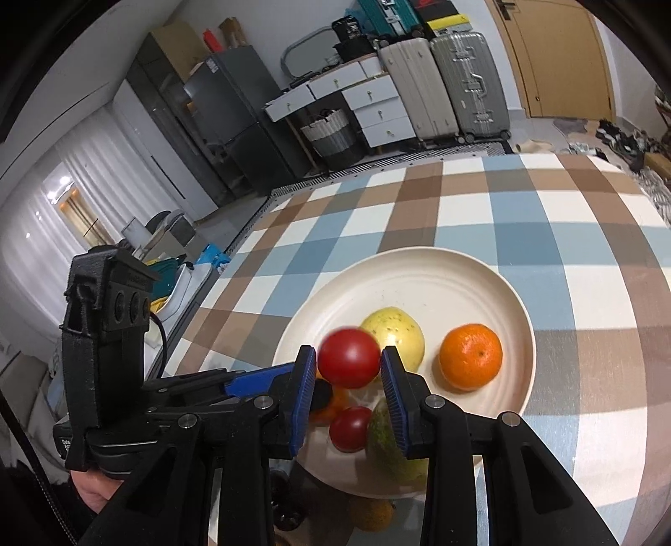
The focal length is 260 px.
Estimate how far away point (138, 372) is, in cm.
11.8
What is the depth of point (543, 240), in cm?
19.3
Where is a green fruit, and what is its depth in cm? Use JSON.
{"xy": [383, 452], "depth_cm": 11.2}
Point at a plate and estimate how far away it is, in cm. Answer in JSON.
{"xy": [443, 289], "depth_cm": 20.4}
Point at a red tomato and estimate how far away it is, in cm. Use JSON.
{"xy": [348, 355], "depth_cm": 11.2}
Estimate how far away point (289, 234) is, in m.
0.413
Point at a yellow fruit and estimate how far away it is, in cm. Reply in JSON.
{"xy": [390, 325], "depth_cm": 15.4}
